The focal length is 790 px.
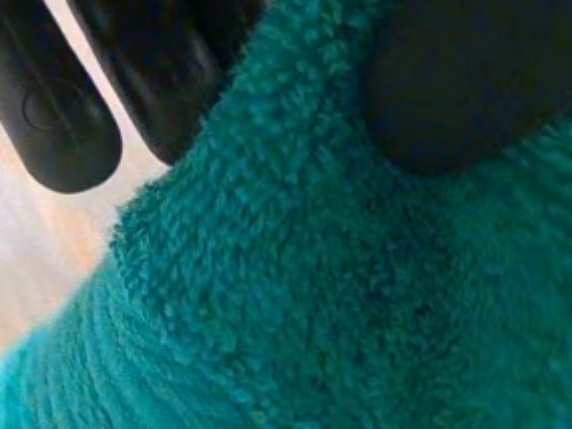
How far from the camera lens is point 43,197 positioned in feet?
1.984

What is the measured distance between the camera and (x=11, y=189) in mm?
604

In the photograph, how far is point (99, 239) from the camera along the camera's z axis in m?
0.603

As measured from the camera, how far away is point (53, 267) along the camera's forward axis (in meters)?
0.599

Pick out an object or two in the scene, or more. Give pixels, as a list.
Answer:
- towel [438, 371]

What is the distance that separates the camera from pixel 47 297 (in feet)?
1.956

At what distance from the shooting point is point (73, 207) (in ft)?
1.986
